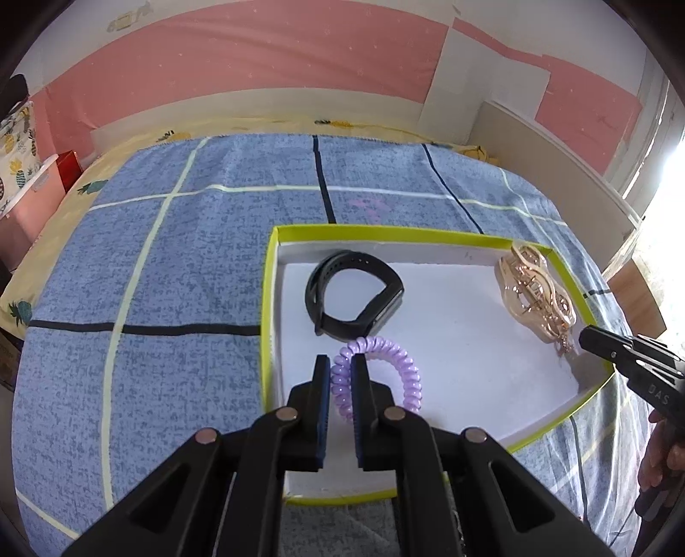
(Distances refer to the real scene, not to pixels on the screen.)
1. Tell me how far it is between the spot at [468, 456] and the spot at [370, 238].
About 14.5cm
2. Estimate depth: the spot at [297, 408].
About 8.4cm
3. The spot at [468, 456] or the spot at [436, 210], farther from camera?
The spot at [436, 210]
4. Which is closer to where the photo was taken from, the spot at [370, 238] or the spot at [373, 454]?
The spot at [373, 454]
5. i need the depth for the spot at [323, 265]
About 16.5cm
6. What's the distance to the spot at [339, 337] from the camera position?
About 14.6cm
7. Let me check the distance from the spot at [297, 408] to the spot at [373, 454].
About 3.1cm
